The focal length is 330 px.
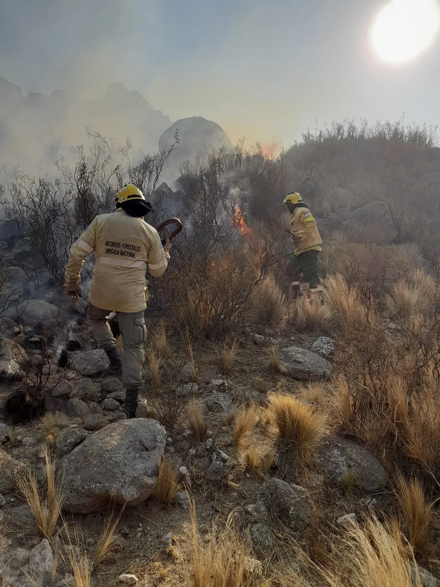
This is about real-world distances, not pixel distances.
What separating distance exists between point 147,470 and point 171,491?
0.20 metres

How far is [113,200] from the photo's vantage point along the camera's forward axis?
745 cm

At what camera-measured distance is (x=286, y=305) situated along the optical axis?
18.0 ft

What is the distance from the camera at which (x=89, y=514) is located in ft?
6.24

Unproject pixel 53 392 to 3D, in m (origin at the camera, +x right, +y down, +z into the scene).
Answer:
(-1.59, 0.95, 3.15)

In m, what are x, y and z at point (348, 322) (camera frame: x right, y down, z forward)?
(1.87, 0.43, 4.80)

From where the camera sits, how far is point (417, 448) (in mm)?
2176

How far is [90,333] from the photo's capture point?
464 cm

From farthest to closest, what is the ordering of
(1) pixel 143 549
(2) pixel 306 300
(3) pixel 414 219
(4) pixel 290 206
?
1. (3) pixel 414 219
2. (4) pixel 290 206
3. (2) pixel 306 300
4. (1) pixel 143 549

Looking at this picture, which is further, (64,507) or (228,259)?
(228,259)

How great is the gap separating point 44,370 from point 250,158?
37.3 ft

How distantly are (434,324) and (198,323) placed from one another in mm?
2634

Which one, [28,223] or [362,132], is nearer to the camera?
[28,223]

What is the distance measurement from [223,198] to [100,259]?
24.8 ft

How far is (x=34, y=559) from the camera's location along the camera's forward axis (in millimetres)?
1509

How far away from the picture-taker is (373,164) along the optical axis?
14719 millimetres

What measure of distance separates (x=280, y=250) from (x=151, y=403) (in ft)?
18.0

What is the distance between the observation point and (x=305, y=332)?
198 inches

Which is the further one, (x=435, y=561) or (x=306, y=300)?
(x=306, y=300)

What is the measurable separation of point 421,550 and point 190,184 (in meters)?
10.8

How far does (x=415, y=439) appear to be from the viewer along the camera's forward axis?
7.20 ft

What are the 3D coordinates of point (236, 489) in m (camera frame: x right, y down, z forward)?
(0.11, 1.28, 2.14)

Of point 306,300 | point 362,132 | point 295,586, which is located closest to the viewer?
point 295,586
